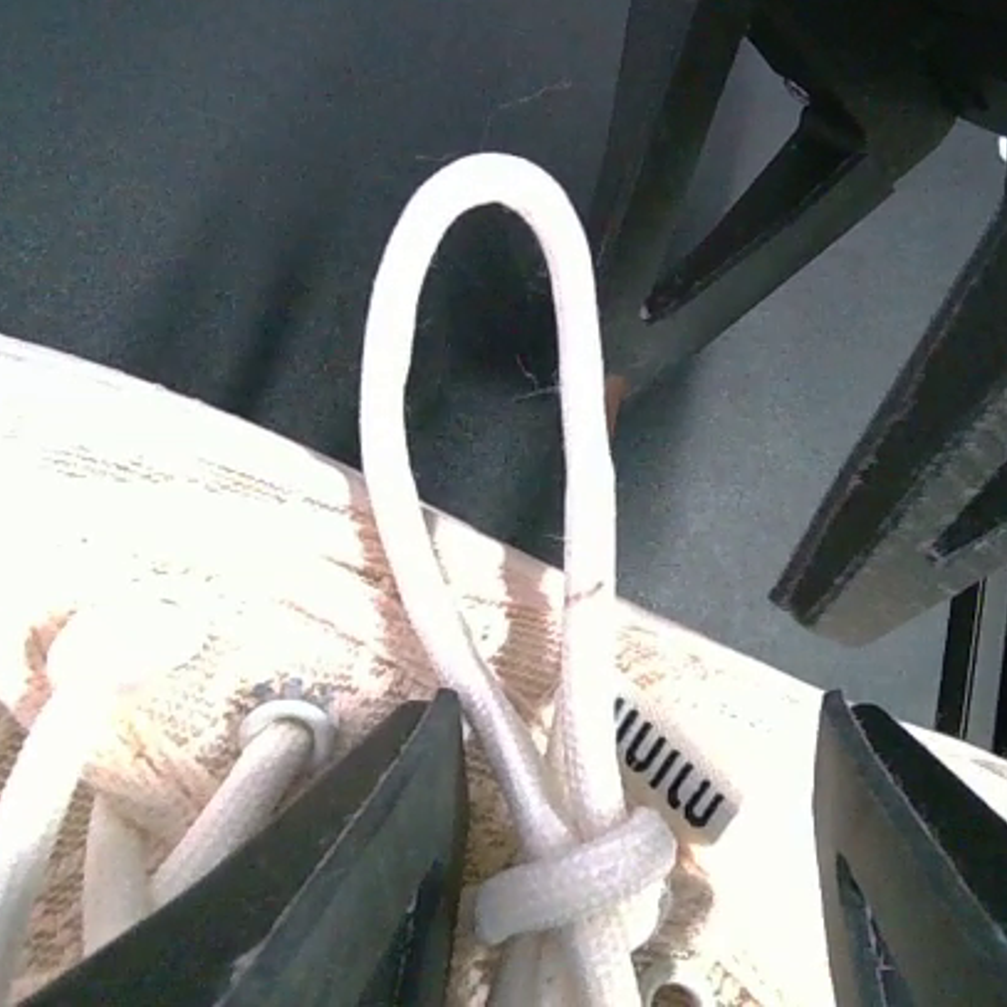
To correct an aim that landed on the knot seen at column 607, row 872 when the shoe was the target, which way in the image should it move, left or right? Answer in JSON. -> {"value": "left"}
Taking image rows numbered from the bottom, is the row of the knot minus the row of the shoe positive or negative? Answer in JSON. -> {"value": "negative"}
If the goal is to get the shoe farther from the photo's vertical midline, should I tap its left or right side? Answer in JSON. -> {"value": "right"}
If y counts upward from the bottom of the image, does min(y of the knot, y of the shoe) equal the y of the knot? Answer in JSON. -> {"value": "yes"}
